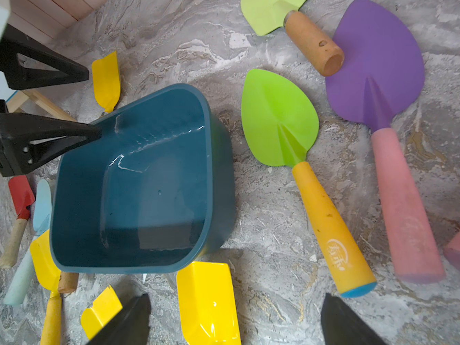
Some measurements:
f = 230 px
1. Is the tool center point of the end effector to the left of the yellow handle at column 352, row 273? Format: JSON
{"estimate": true}
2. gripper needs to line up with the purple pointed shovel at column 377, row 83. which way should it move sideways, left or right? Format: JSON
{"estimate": "right"}
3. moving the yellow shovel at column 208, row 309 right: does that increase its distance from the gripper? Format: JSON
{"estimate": false}
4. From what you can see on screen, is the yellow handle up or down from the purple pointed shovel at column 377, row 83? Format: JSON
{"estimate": "down"}
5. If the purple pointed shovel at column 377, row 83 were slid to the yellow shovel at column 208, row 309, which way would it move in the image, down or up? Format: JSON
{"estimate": "down"}
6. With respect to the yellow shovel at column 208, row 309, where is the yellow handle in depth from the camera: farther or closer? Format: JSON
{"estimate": "closer"}
